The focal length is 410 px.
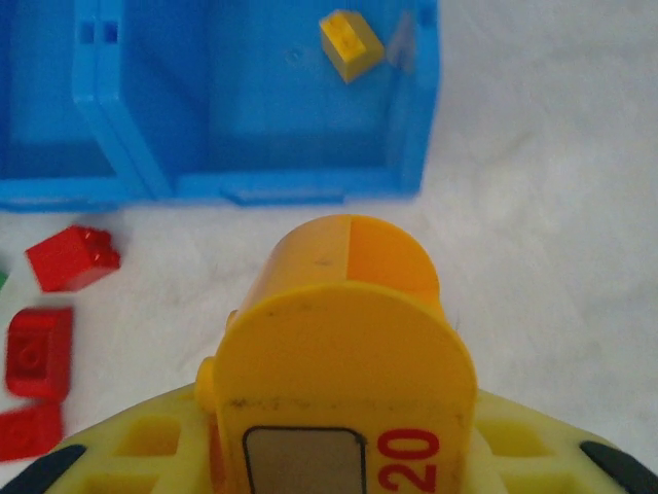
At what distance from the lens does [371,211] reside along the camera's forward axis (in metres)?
0.281

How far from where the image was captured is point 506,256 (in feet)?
0.896

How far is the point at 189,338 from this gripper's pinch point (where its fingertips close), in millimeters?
214

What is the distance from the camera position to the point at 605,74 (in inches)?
10.94

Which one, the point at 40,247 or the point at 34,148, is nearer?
the point at 40,247

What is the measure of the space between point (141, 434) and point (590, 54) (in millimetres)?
347

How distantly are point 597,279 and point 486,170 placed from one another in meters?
0.104

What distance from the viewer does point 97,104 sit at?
0.596ft

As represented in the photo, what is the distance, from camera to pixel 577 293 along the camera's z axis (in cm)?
26.9

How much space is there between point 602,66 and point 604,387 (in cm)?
21.9

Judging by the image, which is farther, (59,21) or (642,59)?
(59,21)

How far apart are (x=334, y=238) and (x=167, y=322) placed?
248 mm

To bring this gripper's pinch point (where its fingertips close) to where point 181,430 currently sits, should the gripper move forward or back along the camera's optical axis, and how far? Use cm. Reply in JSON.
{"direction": "back", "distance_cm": 2.7}

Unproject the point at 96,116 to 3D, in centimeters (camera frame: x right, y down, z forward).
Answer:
(-10.6, -6.1, 18.7)

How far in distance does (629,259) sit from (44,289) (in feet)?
1.270

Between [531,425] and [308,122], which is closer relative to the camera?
[531,425]

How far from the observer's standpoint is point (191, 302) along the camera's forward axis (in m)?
0.284

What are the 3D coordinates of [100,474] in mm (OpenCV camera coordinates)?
(-31, 31, 55)

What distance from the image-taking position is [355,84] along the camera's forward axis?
0.933ft

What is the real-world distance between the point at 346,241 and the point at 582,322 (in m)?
0.266

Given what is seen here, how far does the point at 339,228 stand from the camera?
0.244 feet

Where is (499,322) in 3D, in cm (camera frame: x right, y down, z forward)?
(11.8, 5.0, 27.0)

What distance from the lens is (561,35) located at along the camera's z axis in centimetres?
28.2

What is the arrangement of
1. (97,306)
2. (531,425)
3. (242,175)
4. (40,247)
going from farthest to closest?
(97,306) → (40,247) → (242,175) → (531,425)

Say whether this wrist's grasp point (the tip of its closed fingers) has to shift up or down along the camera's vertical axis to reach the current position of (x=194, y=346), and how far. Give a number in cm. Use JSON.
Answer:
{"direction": "down", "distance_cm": 3.3}

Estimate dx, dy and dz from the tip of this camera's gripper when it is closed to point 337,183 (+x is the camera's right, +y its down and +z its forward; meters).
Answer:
(0.006, -0.071, 0.133)

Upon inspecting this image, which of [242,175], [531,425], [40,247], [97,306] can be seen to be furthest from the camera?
[97,306]
